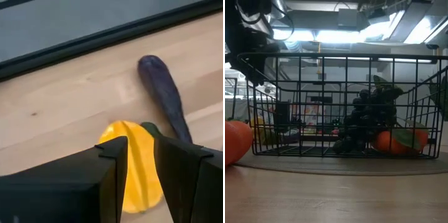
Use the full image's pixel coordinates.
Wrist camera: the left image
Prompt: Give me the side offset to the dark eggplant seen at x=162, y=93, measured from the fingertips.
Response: 4.1 cm to the right.

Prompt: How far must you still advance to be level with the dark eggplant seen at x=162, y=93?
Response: 14.8 cm.

